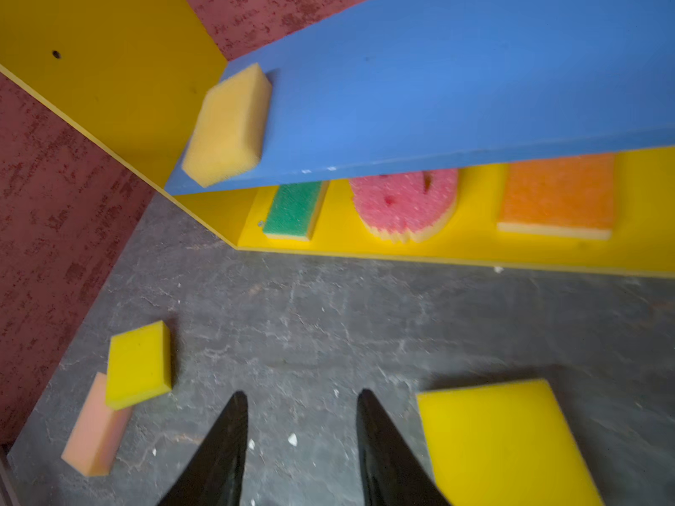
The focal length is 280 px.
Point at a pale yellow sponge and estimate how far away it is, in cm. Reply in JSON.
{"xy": [224, 150], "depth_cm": 24.3}
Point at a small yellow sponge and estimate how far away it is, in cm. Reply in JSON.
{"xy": [140, 380], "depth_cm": 35.4}
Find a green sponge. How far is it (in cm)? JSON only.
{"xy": [298, 199], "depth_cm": 36.7}
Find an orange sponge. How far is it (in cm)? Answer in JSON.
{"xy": [559, 194], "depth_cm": 22.7}
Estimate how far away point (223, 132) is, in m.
0.254
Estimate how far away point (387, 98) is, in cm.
20.6
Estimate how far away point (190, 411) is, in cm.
34.4
